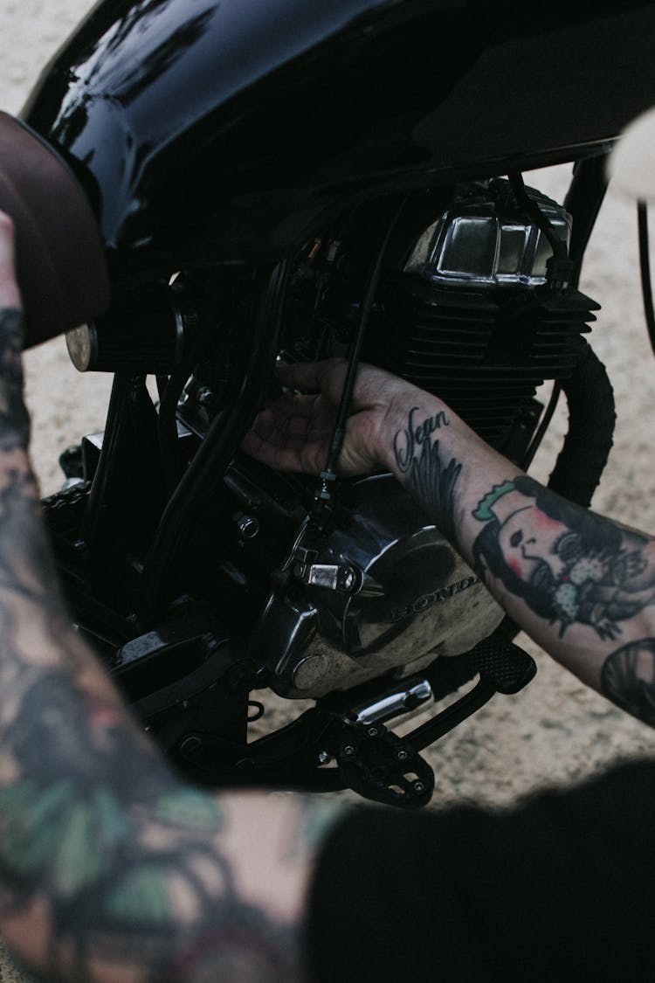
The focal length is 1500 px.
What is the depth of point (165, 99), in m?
0.955
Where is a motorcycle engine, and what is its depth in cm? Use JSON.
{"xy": [374, 525], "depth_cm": 116.3}
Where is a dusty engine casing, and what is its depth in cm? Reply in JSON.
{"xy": [373, 600], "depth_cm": 117.2}
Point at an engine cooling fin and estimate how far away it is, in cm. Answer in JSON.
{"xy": [481, 347], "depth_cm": 115.8}
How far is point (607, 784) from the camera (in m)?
0.790
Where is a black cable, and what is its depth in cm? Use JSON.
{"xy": [354, 363], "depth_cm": 111.2}
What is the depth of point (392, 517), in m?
1.168
